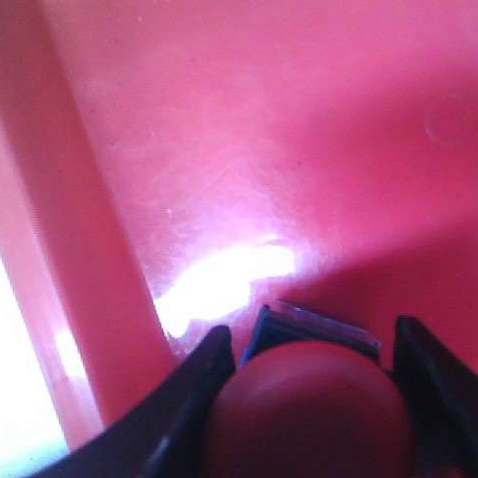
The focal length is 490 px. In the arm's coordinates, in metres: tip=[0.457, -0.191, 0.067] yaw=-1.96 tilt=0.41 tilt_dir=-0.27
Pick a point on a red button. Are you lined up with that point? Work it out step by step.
Red button: at (311, 407)
Going straight down, the gripper lands at: (322, 362)
Gap right in the image ≈ 0.000 m
Gap up in the image ≈ 0.000 m
Image right, in the arm's axes = (cos(yaw), sin(yaw)) = (cos(-1.96), sin(-1.96)) = (-0.379, -0.925)
Image up, in the arm's axes = (-sin(yaw), cos(yaw)) = (0.925, -0.379)
Move = gap right × image right + gap up × image up = 0.000 × (-0.379, -0.925) + 0.000 × (0.925, -0.379) = (0.000, 0.000) m
New position = tip + move = (0.457, -0.191) + (0.000, 0.000) = (0.457, -0.191) m
Length of the move = √(0.000² + 0.000²) = 0.000 m
Lined up (within 0.02 m)? 0.000 < 0.02, so yes
